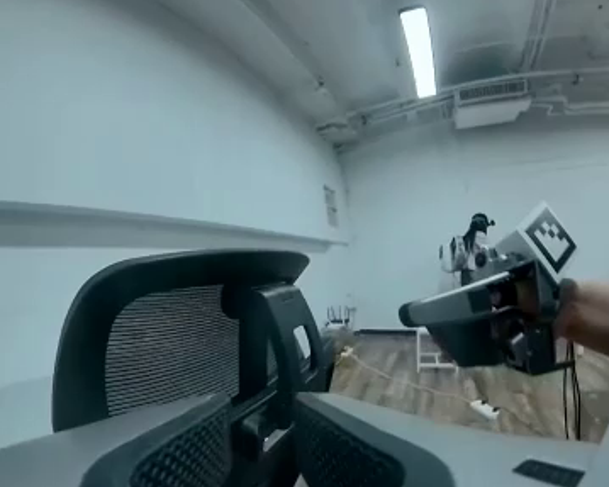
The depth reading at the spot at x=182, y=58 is 1.43 m.
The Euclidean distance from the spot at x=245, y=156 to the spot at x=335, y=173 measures 1.98 m.
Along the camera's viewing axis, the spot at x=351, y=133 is 3.53 m out.
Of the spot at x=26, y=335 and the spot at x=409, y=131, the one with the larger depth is the spot at x=409, y=131.
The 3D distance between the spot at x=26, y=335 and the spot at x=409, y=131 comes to 4.34 m.
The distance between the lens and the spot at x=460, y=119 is 2.90 m.
